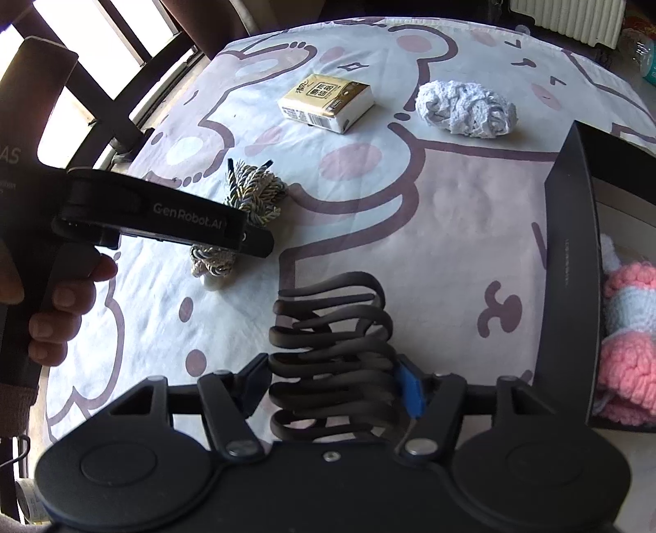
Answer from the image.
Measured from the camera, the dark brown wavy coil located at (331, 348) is 0.122 m away.
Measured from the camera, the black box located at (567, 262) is 0.134 m away.
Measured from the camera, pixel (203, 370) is 0.199 m away.
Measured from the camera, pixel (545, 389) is 0.128 m away.
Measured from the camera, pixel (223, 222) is 0.128 m away.
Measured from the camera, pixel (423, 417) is 0.068 m away.
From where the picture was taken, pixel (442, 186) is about 0.205 m away.
